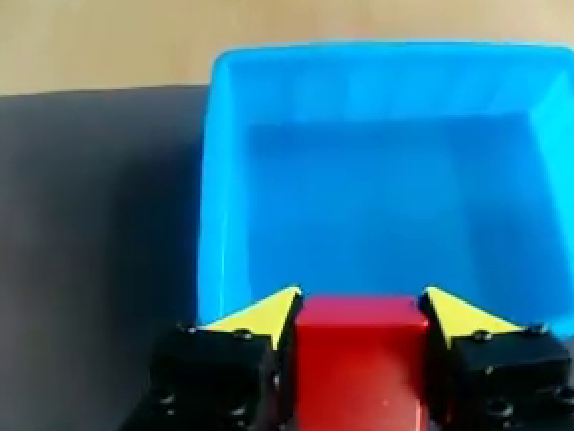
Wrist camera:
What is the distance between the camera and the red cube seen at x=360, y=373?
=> 0.094 m
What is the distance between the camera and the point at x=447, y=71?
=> 0.227 m
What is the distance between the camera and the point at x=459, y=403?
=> 0.073 m
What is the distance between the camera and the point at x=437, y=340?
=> 0.088 m
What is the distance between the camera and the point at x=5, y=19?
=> 1.359 m
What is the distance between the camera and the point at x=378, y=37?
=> 1.200 m
